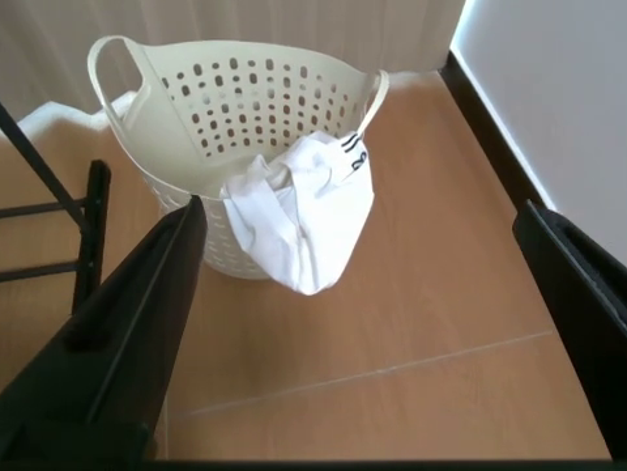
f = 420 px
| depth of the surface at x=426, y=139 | 1.160 meters |
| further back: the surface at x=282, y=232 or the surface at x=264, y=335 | the surface at x=264, y=335 |
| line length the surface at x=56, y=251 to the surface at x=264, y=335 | 0.495 meters |
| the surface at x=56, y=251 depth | 0.922 meters |
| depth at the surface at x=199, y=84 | 0.847 meters |
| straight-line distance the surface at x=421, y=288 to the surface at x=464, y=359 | 0.168 meters |
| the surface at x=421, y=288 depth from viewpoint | 0.902 meters |
